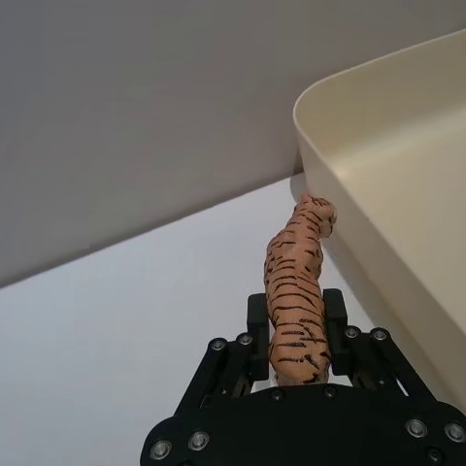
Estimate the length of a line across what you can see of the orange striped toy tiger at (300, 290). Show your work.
Actual span ≈ 2.4 cm
Edges: (265, 289), (322, 291)
Span in pixels = √((322 - 265)² + (291 - 289)²) = 57 px
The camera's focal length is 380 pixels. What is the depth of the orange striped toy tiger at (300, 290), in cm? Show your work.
Distance = focal length · actual span / span in pixels = 380 · 2.4 / 57 = 16.0 cm
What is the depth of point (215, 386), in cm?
13.8
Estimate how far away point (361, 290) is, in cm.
26.8
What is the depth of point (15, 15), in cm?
19.5
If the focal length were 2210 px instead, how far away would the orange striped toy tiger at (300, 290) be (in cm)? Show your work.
Distance = focal length · actual span / span in pixels = 2210 · 2.4 / 57 = 93.1 cm
